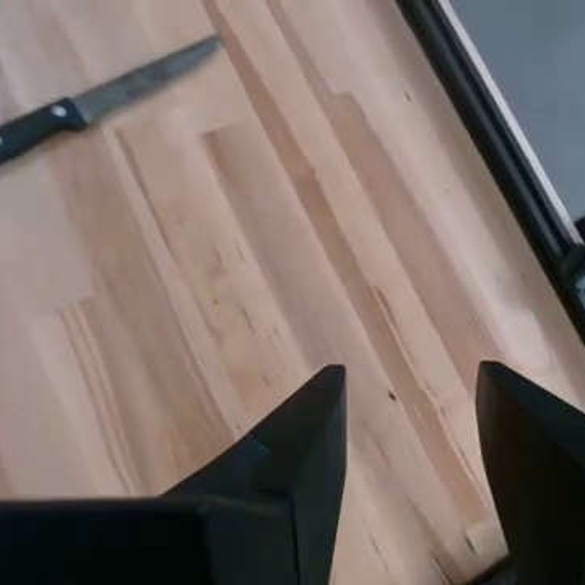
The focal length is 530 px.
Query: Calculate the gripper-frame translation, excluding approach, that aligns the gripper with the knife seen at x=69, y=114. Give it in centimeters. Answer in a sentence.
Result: Correction is 18.7 cm left and 4.7 cm up.
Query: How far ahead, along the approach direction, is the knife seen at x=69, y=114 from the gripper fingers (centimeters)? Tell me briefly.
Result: Something like 24.1 cm.
